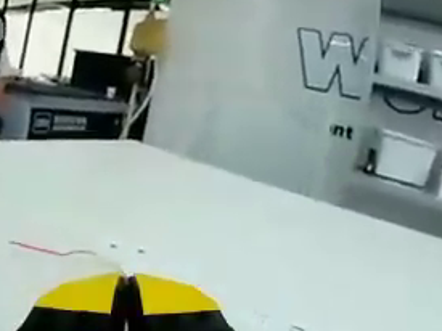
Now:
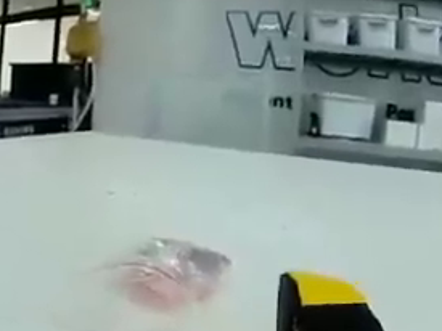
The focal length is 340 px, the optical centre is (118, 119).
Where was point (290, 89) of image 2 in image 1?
[352, 119]
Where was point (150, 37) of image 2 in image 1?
[217, 43]
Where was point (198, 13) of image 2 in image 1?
[269, 25]
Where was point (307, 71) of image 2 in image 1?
[373, 103]
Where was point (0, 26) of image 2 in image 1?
[69, 10]
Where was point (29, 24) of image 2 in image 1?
[99, 12]
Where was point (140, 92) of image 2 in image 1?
[200, 98]
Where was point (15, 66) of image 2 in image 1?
[78, 53]
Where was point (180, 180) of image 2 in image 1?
[203, 232]
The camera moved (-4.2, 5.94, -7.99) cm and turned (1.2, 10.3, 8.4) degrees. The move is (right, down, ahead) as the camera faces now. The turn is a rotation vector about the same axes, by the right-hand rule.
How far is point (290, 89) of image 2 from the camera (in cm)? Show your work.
In image 1: (352, 119)
Lens distortion: too large to triangulate
Depth ≈ 244.5 cm
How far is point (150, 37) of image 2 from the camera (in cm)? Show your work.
In image 1: (217, 43)
Lens distortion: small
Corrected for the turn = (217, 43) rotated by (-1.2, -10.3, -8.4) degrees = (142, 44)
Disparity in x = 142 − 150 = -8 px, too small to triangulate
Depth ≈ 282.2 cm
